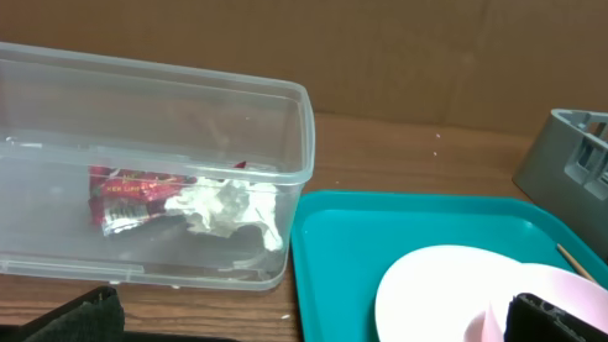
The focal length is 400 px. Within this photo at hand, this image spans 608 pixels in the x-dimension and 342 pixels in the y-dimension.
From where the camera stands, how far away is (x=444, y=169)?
0.522 metres

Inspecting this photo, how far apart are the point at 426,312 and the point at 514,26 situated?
475 millimetres

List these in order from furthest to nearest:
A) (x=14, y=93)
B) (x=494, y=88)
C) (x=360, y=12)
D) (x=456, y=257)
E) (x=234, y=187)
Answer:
1. (x=494, y=88)
2. (x=360, y=12)
3. (x=14, y=93)
4. (x=456, y=257)
5. (x=234, y=187)

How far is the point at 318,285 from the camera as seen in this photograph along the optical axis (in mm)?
319

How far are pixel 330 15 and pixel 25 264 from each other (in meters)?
0.448

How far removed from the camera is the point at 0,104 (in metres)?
0.396

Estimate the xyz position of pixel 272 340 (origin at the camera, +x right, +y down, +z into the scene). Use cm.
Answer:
(-2.1, 11.5, 27.3)

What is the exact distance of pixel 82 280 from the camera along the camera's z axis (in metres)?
0.292

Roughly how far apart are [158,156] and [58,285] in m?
0.179

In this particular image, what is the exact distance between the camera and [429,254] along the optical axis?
0.336 m

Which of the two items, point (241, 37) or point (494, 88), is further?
point (494, 88)

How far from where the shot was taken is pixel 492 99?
2.083 feet

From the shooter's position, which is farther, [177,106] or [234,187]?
[177,106]

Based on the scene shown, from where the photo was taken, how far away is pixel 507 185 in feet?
1.679

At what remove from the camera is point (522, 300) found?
0.291 feet

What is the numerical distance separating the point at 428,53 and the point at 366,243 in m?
0.346

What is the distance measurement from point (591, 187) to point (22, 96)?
23.43 inches

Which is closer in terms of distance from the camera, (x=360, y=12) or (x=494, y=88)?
(x=360, y=12)

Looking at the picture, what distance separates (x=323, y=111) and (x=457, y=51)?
0.220 m

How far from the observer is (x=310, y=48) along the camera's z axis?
22.45 inches

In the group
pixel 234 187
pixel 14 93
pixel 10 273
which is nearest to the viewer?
pixel 234 187

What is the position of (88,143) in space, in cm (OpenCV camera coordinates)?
(-22.5, -2.8, 42.5)

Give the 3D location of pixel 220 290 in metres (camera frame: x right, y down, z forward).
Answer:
(-0.062, 0.090, 0.303)
